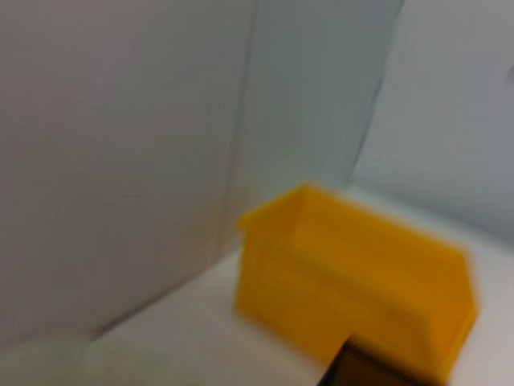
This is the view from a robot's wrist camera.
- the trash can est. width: 0.237 m
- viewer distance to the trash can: 0.428 m
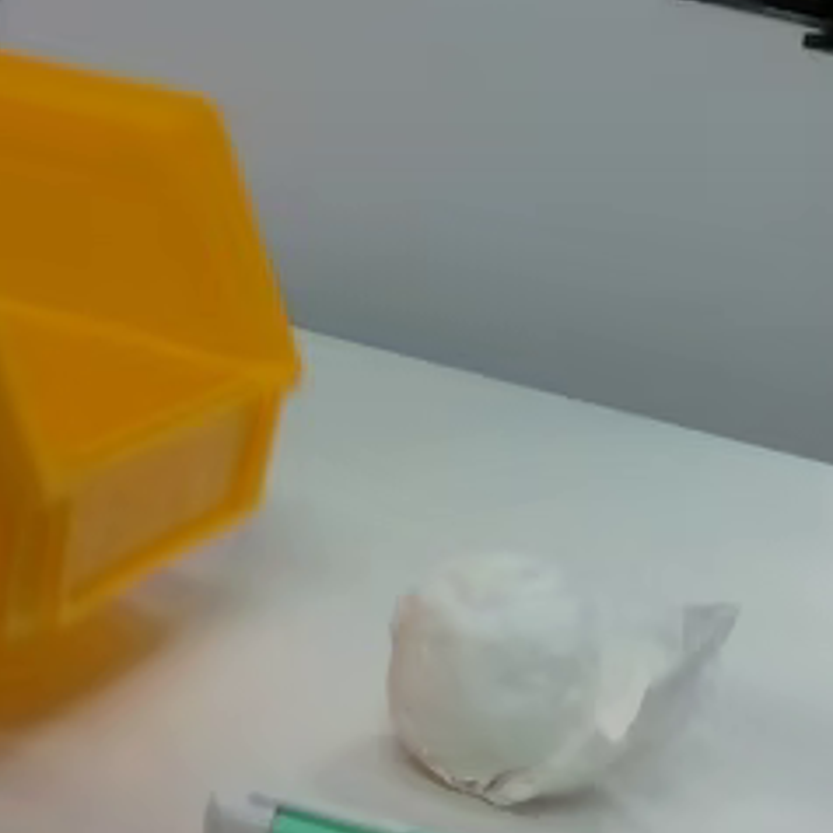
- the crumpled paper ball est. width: 0.056 m
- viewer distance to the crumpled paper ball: 0.419 m
